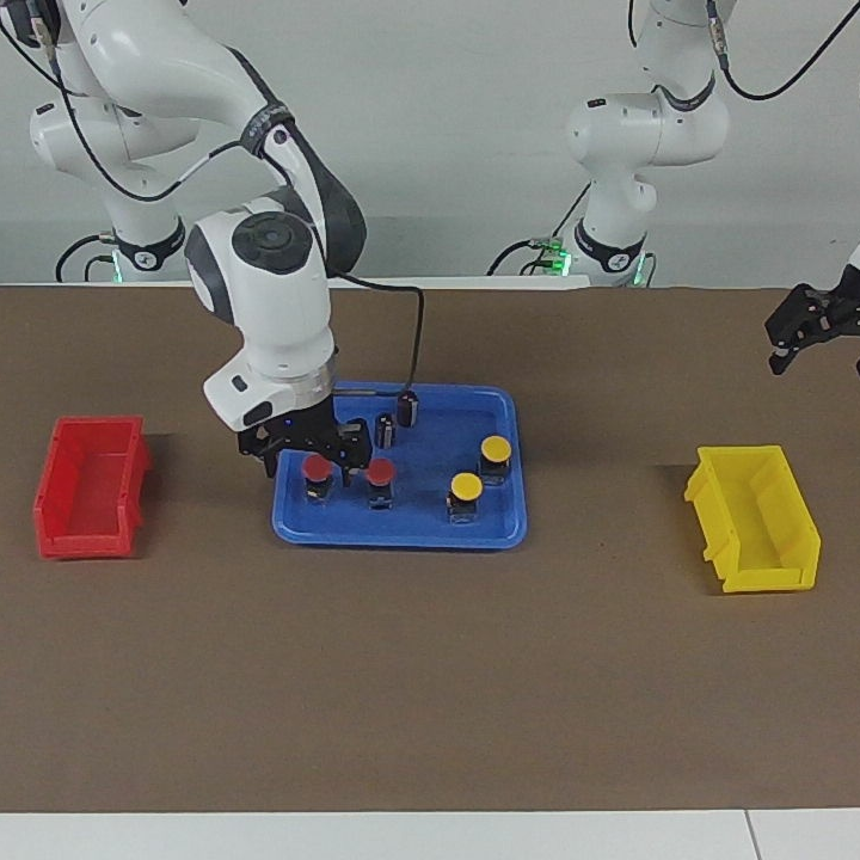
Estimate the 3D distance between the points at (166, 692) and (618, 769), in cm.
51.6
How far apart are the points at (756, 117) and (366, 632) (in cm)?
155.1
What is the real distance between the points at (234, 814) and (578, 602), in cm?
47.1
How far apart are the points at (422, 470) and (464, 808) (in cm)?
42.9
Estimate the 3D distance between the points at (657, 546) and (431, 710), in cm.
37.2
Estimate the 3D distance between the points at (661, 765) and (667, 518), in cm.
31.7
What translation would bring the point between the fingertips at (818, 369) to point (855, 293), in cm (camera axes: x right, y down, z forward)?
-2.8, -6.0, -10.1
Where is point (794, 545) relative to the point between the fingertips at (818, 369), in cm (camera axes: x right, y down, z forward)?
8.1, 20.9, 18.5
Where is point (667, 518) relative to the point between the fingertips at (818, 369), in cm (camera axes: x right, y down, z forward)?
-6.3, 18.2, 23.7
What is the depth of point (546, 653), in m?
0.886
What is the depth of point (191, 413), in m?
1.084
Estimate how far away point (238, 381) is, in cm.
71.4
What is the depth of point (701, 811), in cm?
78.5
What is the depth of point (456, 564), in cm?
95.0
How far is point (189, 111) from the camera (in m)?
0.749
